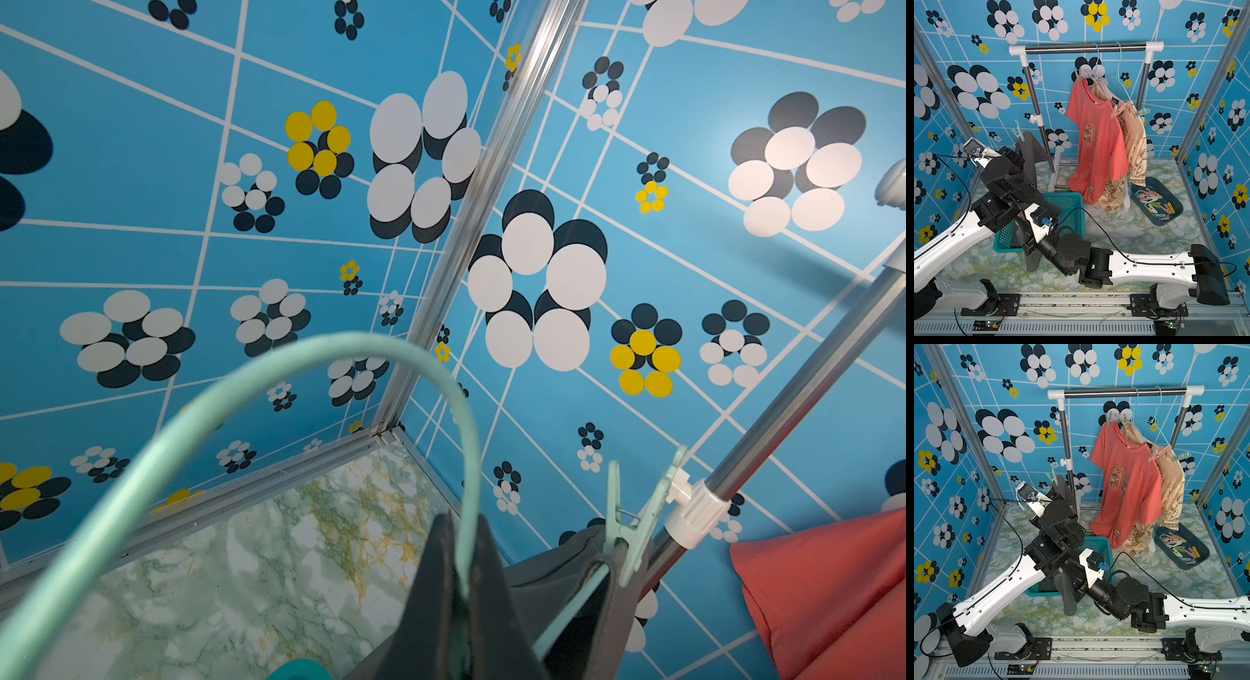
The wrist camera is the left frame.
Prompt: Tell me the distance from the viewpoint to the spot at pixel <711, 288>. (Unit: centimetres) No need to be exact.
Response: I'd estimate 47 centimetres.

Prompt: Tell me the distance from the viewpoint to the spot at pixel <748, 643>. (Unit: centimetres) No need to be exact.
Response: I'd estimate 49 centimetres.

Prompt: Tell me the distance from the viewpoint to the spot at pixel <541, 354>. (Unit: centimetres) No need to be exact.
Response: I'd estimate 61 centimetres.

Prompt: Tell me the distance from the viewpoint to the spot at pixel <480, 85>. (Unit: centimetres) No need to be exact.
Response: I'd estimate 51 centimetres.

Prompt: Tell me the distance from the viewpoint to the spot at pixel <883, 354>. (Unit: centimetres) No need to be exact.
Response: I'd estimate 39 centimetres.

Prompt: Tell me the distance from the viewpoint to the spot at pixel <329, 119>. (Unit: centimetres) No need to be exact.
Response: I'd estimate 40 centimetres.

